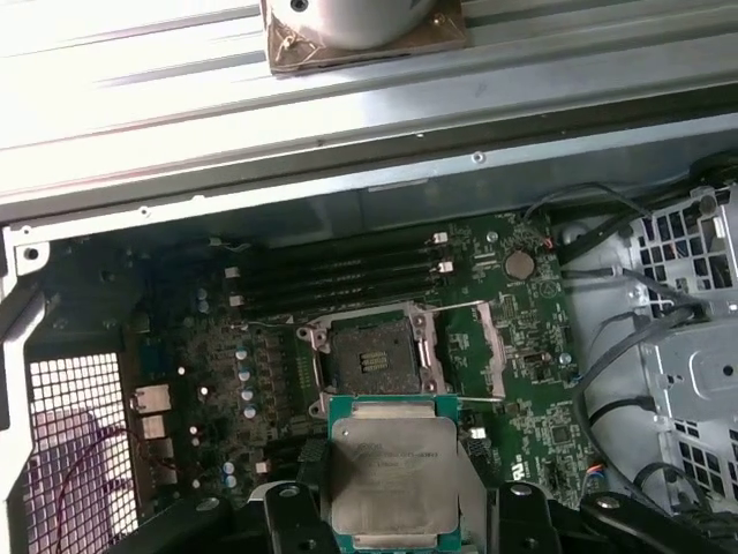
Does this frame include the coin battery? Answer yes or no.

yes

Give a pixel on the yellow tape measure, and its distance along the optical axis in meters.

I don't see a yellow tape measure.

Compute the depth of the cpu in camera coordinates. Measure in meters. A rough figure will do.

0.16 m, roughly.

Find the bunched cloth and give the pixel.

The camera can't see the bunched cloth from here.

